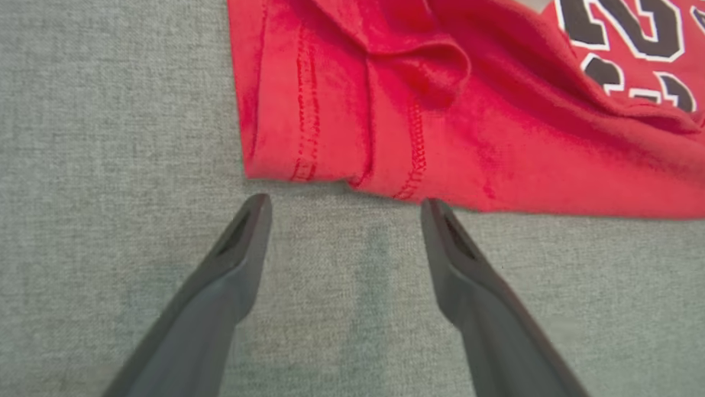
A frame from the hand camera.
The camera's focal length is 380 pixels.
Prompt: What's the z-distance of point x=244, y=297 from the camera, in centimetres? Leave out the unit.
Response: 8.2

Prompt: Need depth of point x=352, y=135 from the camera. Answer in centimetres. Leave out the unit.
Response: 12.4

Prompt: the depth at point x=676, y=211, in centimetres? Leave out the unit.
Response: 17.1

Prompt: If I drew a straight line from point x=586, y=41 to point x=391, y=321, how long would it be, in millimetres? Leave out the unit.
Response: 147

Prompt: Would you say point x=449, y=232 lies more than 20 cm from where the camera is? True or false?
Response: false

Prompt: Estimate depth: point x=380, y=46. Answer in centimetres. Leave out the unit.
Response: 12.8

